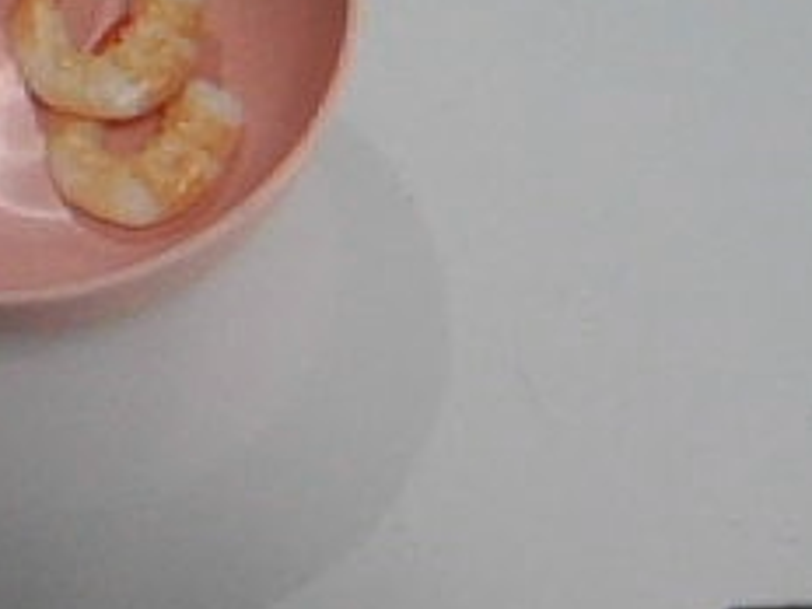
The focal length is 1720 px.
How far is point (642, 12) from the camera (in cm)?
40.2
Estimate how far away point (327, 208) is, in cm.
37.9
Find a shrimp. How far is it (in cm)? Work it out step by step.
Pixel: (148, 187)
Edges: (53, 182), (239, 135)
Apparent span = √((239 - 53)² + (182 - 135)²) = 192 px
Actual span ≈ 4.1 cm
Depth = focal length × actual span / apparent span = 1720 × 4.1 / 192 = 36.7 cm
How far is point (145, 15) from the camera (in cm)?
37.0
